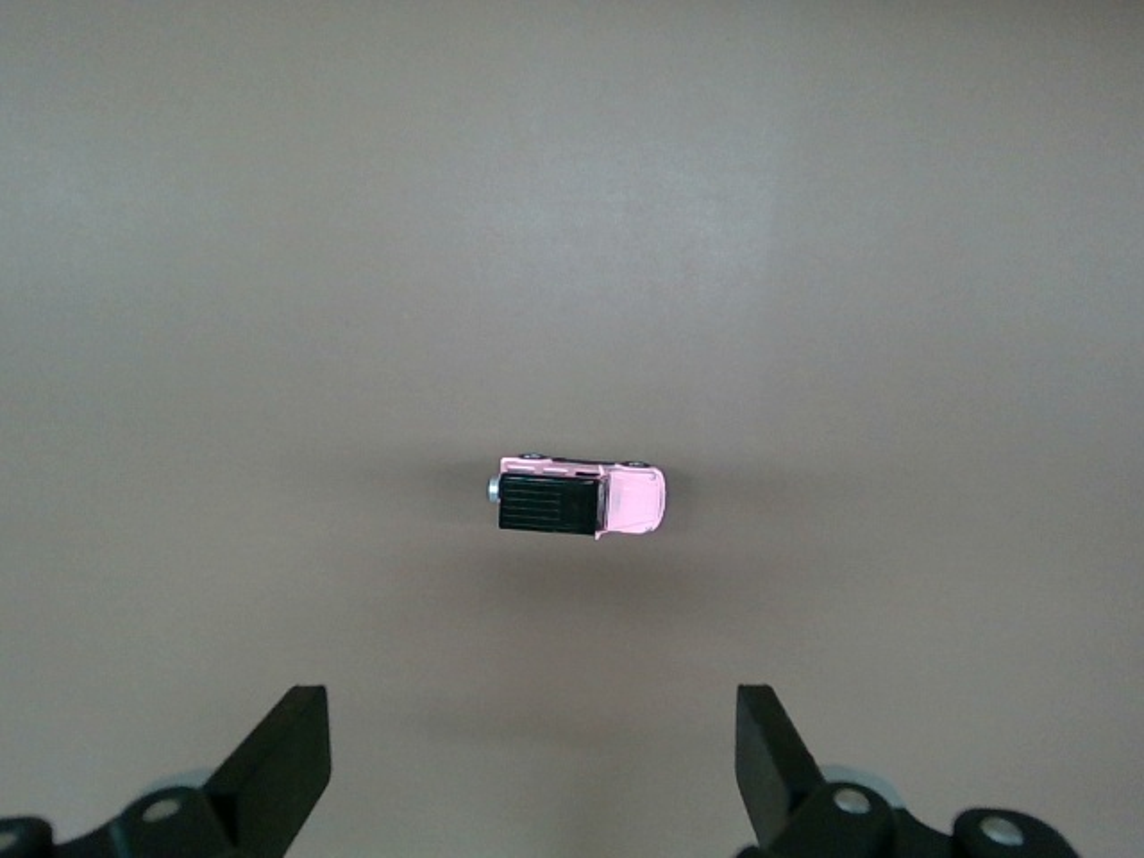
(1) Measure the width of the pink jeep toy from the image. (in m) A rough figure will do. Leave out the unit.
Solution: 0.05
